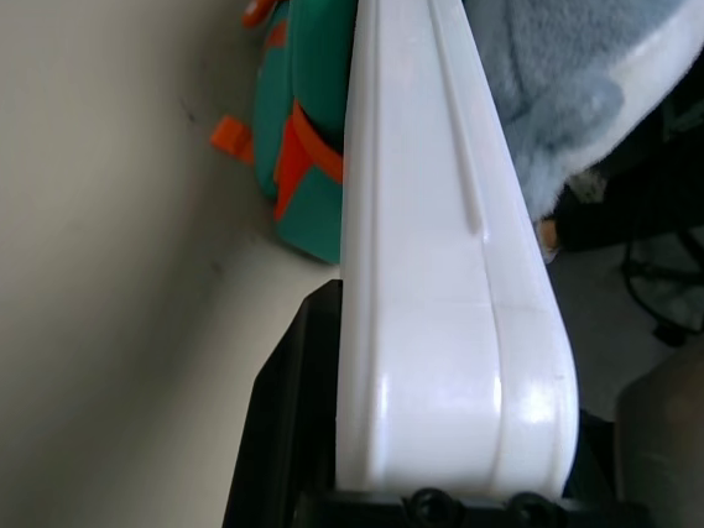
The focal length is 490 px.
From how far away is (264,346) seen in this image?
0.28 m

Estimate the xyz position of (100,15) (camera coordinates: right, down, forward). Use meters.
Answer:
(-0.166, -0.164, 0.325)

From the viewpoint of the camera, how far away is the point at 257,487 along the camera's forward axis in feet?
0.24

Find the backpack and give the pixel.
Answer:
[309, 136]

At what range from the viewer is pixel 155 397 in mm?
251

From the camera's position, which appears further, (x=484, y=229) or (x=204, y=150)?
(x=204, y=150)

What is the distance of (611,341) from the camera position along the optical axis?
161.1 centimetres

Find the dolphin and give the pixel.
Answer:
(588, 76)

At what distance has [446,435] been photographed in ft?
0.22

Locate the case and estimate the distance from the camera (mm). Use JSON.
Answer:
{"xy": [446, 286], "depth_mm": 78}

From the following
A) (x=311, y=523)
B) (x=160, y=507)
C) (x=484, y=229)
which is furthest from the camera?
(x=160, y=507)

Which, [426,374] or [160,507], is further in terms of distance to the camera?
[160,507]

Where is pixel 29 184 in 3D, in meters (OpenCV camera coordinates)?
(-0.181, -0.044, 0.274)

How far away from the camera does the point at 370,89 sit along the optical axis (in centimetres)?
10.9

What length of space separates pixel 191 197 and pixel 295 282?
3.24 inches

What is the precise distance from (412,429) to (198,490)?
0.21 metres

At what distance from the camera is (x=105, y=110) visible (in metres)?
0.30

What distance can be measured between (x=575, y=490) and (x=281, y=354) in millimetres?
54

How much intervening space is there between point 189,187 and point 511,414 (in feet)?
0.90

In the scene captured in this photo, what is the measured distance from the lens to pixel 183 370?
0.852 ft
